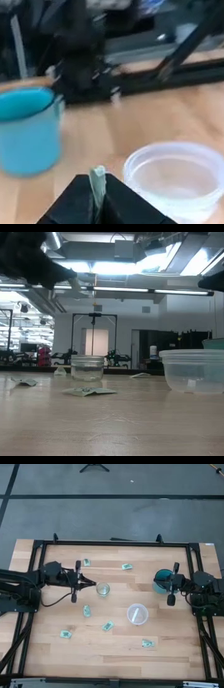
**Question:** From where the camera is, is the surface at 192,91 the more distant one compared to the sweetener packet at 98,184?
a: No
b: Yes
**Answer:** b

**Question:** Guess how far the surface at 17,156 is from the lens.
a: 0.130 metres
b: 0.239 metres
c: 0.439 metres
d: 0.070 metres
**Answer:** c

**Question:** what depth is the surface at 104,1 at
a: 0.889 metres
b: 0.184 metres
c: 0.405 metres
d: 0.084 metres
**Answer:** c

**Question:** I'd like the distance from the camera to the surface at 164,122.
a: 0.829 metres
b: 0.391 metres
c: 0.569 metres
**Answer:** c

**Question:** Checking: how far is the surface at 67,109 from my camera right now?
a: 0.355 metres
b: 0.641 metres
**Answer:** b

**Question:** what is distance of the surface at 42,50 to the camera
a: 0.940 metres
b: 1.734 metres
**Answer:** a

**Question:** Is the surface at 20,65 out past 0.4 metres from the camera?
a: Yes
b: No
**Answer:** a

